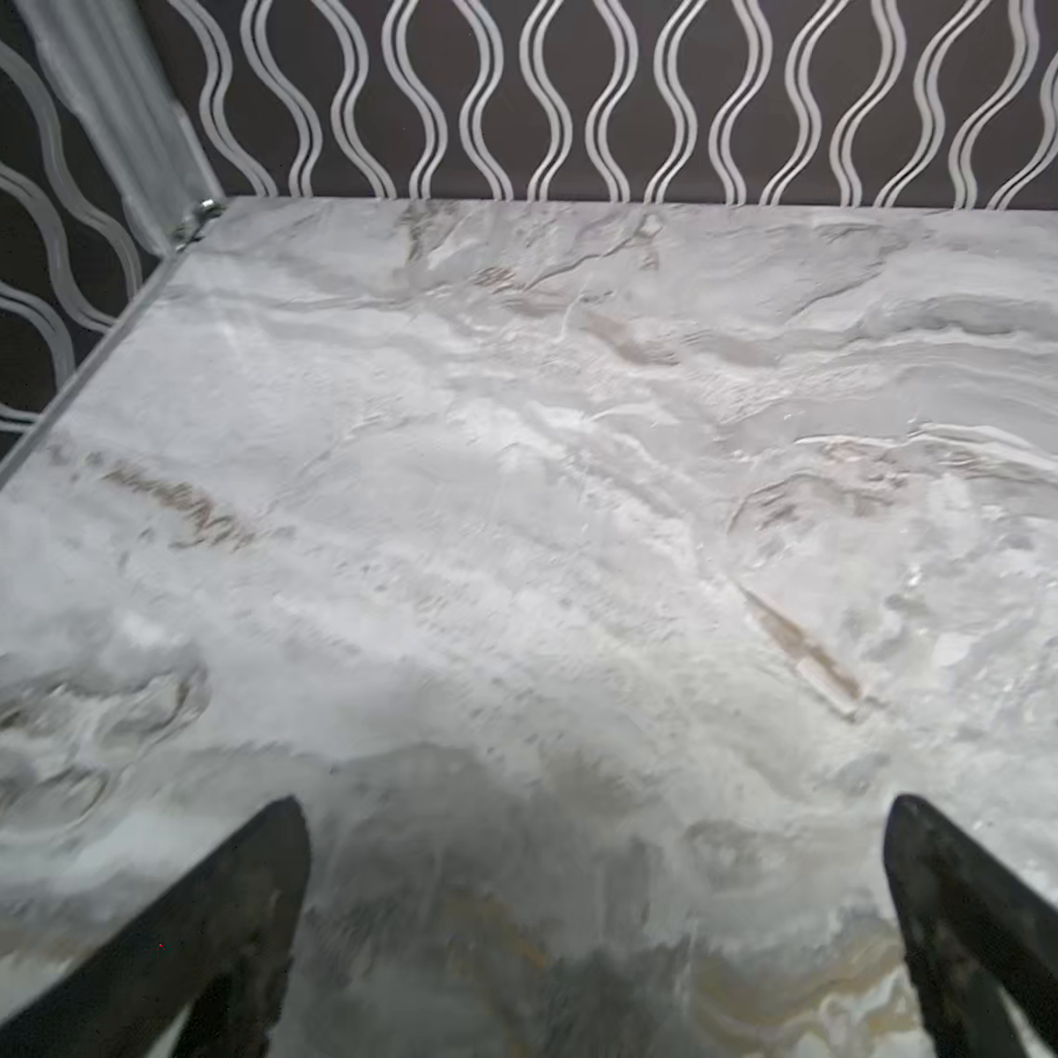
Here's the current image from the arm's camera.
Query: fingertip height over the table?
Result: about 6.7cm
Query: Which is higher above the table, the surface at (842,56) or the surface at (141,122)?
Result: the surface at (842,56)
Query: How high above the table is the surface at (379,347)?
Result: about 0.0cm
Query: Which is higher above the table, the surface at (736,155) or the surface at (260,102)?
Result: the surface at (260,102)
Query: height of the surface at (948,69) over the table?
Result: about 6.5cm
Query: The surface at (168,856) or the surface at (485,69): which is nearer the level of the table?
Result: the surface at (168,856)
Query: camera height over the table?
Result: about 17.1cm
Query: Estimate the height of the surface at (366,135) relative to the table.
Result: about 2.2cm
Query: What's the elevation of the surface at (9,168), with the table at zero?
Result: about 4.1cm
